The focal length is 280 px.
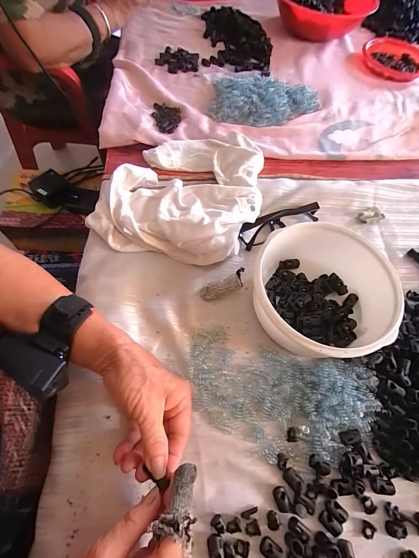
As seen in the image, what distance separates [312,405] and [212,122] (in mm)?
527

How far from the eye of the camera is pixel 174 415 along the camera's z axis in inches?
10.54

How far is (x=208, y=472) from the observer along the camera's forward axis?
0.925 ft

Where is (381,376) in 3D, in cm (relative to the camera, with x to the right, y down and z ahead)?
(19.5, 11.0, 31.5)

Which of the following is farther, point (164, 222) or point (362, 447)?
point (164, 222)

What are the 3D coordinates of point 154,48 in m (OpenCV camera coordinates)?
(-0.145, -0.616, 0.742)

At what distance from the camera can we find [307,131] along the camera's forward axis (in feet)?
1.801

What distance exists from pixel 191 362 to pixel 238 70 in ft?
2.279

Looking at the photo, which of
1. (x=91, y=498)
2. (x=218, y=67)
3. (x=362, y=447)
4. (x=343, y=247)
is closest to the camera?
(x=91, y=498)

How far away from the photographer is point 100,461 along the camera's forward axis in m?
0.275

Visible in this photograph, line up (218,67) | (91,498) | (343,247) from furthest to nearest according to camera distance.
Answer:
(218,67)
(343,247)
(91,498)

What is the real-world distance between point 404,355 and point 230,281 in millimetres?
222

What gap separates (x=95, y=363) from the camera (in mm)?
272

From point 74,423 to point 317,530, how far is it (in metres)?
0.261

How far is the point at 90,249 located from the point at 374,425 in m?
0.420

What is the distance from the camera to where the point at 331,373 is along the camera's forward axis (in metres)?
0.315

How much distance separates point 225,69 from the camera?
67.8cm

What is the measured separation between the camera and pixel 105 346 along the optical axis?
0.868 feet

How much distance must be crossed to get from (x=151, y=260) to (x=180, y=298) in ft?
0.245

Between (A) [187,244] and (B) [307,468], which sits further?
(A) [187,244]

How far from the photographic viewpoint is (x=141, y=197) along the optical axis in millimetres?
420

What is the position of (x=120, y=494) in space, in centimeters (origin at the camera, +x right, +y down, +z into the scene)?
(-8.4, 20.4, 26.3)

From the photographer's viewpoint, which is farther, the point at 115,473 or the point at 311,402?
the point at 311,402
